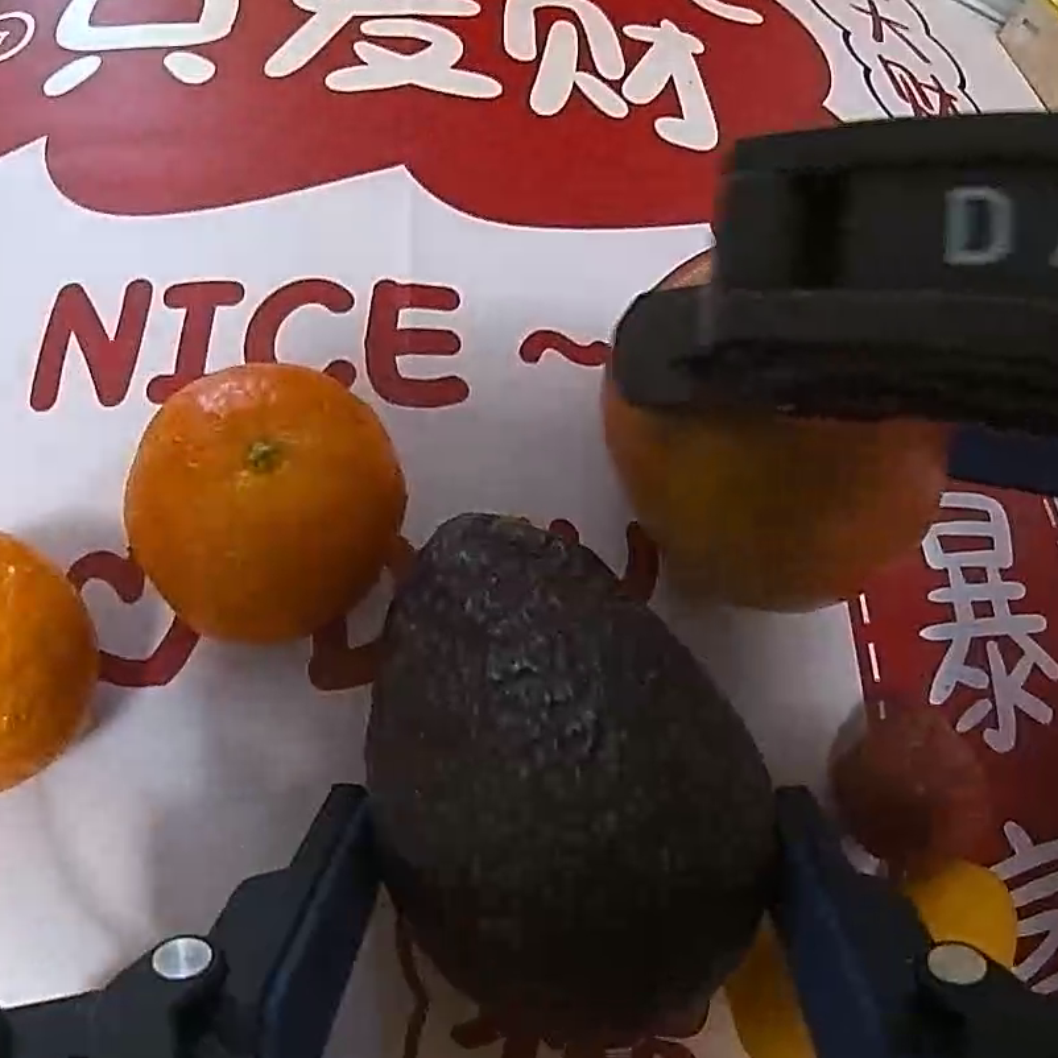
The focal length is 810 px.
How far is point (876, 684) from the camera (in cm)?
17.4
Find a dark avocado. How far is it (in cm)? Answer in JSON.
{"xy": [574, 814], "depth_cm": 9.2}
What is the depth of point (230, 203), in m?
0.161
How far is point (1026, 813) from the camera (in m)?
0.178
